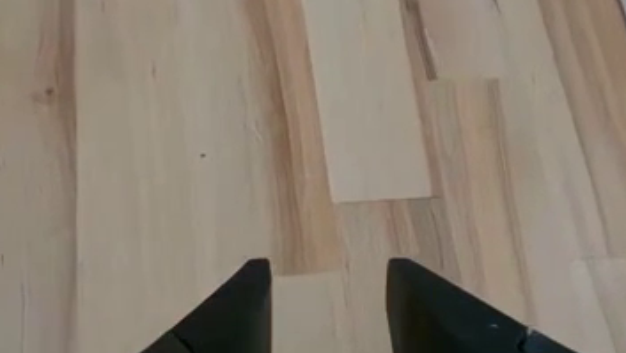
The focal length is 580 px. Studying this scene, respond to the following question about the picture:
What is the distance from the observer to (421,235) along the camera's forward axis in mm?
223

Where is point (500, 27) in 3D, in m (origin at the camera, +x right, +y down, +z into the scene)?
(0.085, -0.067, 0.265)

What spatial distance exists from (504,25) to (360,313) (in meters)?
0.148

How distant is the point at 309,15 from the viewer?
24.6cm

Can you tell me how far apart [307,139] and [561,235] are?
10.9 cm

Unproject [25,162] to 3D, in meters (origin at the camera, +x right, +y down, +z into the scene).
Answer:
(-0.103, -0.005, 0.201)

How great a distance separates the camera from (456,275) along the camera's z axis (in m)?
0.220

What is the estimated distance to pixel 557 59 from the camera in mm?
266

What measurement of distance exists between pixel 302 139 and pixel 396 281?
130 millimetres

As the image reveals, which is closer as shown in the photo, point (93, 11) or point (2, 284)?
point (2, 284)

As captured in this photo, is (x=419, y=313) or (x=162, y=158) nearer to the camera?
(x=419, y=313)

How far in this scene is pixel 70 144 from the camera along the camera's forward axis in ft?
0.676

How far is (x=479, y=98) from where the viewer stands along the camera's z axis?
25.0 cm

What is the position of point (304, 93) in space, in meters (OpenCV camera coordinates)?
(-0.004, -0.034, 0.233)

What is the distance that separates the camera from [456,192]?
23.2cm

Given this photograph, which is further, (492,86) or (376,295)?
(492,86)

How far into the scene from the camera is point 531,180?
0.241 m

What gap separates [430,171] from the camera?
0.233 m

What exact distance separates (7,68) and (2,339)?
99 millimetres

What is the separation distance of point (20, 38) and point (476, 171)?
187 mm

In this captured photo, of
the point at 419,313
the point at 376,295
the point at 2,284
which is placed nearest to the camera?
the point at 419,313

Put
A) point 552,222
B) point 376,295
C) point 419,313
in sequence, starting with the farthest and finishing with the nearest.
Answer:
point 552,222 → point 376,295 → point 419,313

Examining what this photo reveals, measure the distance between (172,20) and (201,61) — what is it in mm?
22
